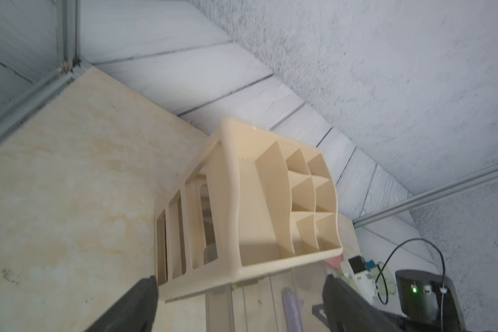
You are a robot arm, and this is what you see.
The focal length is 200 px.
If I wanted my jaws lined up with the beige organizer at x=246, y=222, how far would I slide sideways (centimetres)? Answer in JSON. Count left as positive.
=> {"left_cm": -1.5}
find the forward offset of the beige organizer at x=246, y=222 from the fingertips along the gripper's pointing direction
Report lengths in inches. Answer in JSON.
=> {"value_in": 5.1}
